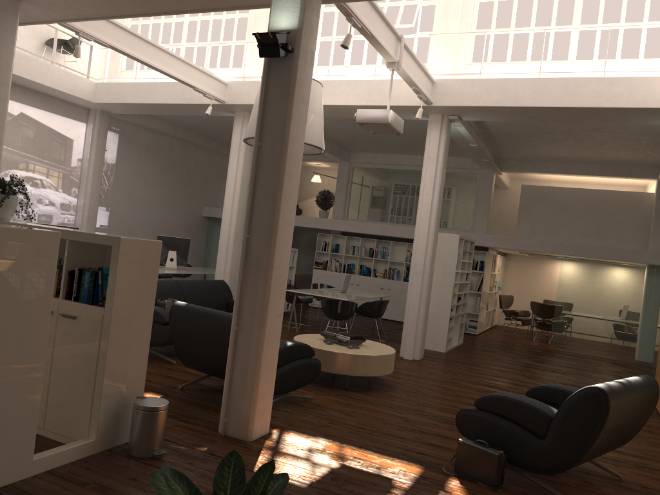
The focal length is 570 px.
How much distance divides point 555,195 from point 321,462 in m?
14.0

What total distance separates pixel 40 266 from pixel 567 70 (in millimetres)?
10146

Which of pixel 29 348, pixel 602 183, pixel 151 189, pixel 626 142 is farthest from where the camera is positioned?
pixel 602 183

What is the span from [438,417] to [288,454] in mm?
2700

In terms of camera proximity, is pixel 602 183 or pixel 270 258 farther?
pixel 602 183

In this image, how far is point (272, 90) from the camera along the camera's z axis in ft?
19.2

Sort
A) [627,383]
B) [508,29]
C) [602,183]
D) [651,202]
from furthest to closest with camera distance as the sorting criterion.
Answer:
[602,183] → [651,202] → [508,29] → [627,383]

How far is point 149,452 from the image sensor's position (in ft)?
16.6

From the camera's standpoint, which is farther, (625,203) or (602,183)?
(602,183)

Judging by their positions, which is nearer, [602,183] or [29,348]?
[29,348]

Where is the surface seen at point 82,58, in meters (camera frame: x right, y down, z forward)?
(-6.57, -5.03, 15.20)

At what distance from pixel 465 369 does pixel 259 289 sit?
6672 mm

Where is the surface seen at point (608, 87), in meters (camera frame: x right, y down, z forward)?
(4.73, -2.72, 9.69)

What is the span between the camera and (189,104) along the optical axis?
13.3m

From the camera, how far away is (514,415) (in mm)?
5519

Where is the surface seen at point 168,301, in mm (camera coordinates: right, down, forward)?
(-2707, 913, 9583)

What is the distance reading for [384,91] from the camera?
37.2 feet

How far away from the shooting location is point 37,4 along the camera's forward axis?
8.18m

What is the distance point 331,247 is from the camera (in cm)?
1898

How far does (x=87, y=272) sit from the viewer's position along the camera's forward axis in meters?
5.18

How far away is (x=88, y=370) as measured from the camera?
5.08m

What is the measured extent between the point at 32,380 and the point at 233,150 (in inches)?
385

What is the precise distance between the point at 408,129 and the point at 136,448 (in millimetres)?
11516
